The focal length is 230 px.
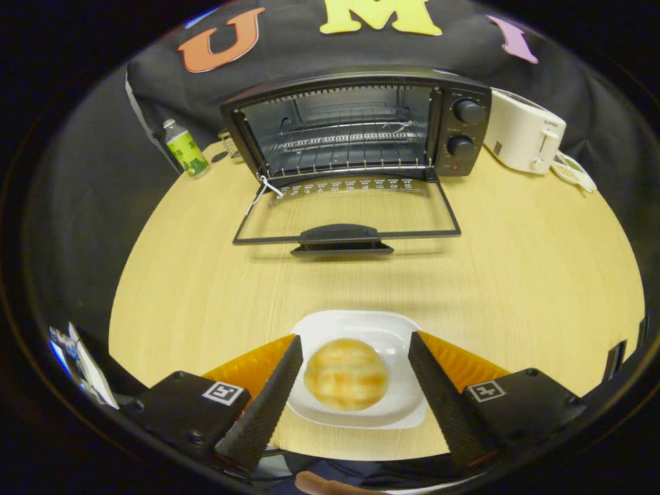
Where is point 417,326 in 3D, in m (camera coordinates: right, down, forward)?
(0.081, 0.085, 0.187)

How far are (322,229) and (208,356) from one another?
0.229 metres

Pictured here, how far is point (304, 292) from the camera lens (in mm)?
245

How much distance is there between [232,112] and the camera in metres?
0.212

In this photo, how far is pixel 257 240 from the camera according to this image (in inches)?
9.67

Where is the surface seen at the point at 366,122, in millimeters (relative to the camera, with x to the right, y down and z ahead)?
(64, -285, 376)

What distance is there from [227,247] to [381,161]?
264mm

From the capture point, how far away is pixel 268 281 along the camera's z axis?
0.264 meters

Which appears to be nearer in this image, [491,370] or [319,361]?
[491,370]

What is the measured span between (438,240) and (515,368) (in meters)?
0.199

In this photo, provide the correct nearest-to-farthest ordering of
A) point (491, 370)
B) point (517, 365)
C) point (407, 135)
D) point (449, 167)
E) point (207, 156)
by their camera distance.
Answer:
point (491, 370) → point (517, 365) → point (449, 167) → point (407, 135) → point (207, 156)

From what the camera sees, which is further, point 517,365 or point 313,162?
point 313,162

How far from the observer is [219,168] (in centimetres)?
47.4

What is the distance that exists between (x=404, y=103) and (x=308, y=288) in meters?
0.401

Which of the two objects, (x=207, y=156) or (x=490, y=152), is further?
(x=207, y=156)

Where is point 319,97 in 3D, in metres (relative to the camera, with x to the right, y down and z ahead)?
(-0.033, -0.347, 0.356)

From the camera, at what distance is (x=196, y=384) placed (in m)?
0.065

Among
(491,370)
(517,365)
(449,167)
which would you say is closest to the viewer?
(491,370)

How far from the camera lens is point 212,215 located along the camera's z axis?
0.364 meters

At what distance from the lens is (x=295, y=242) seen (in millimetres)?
231

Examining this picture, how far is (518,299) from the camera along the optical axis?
0.183 meters

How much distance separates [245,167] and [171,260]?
0.268 m

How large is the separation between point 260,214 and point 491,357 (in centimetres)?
36.8
